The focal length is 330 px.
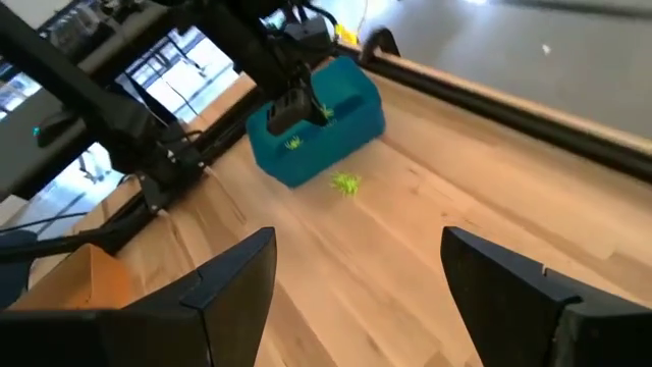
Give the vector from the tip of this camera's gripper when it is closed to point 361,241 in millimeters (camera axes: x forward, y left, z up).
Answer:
(277, -23, -49)

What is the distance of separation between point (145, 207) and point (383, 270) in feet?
1.459

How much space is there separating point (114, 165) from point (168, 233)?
135 millimetres

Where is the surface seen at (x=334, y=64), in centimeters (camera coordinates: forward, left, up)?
(49.1, -0.3, 17.6)

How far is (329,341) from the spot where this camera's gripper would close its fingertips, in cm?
27.0

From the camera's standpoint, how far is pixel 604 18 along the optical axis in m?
1.467

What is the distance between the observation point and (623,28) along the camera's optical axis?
1400 mm

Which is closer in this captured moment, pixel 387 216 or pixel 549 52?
pixel 387 216

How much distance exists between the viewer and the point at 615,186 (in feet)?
0.998

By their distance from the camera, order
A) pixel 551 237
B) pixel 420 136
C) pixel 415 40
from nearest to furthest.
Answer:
pixel 551 237, pixel 420 136, pixel 415 40

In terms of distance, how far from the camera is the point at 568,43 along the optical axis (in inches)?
58.13

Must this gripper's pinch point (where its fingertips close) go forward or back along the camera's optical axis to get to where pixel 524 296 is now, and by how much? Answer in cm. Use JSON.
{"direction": "back", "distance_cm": 4.2}

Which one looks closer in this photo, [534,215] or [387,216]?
[534,215]

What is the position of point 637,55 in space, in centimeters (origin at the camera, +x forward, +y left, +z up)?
(130.5, -121.1, 50.8)

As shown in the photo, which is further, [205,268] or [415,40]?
[415,40]

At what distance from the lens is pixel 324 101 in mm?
526

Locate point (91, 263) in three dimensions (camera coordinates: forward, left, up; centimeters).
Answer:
(46.8, 34.5, -11.4)

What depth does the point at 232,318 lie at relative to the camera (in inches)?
2.75

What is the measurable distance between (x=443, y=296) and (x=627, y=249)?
6.13 inches

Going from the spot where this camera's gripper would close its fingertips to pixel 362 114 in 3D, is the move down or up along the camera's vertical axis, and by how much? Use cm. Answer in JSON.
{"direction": "up", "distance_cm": 10.6}

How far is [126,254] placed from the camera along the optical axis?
22.08 inches

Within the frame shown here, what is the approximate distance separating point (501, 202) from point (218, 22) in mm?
347

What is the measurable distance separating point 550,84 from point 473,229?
4.609 feet

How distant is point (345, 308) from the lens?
1.146 feet

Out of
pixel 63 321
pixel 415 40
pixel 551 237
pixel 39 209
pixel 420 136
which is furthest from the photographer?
pixel 39 209

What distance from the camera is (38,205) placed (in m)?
2.869

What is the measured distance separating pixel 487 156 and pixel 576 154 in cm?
8.3
